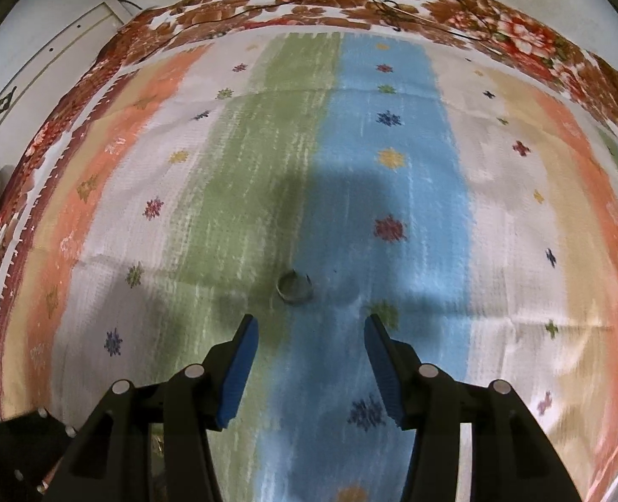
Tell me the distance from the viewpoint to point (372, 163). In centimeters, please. Estimated at 19.0 centimeters.
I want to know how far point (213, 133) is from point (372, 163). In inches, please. Best guess: 6.0 inches.
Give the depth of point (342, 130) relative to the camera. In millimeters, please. Close to 208 millimeters.
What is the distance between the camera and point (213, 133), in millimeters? Close to 225 millimeters.
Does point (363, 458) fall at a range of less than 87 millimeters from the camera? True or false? false
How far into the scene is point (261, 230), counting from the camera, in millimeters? About 177 millimeters.
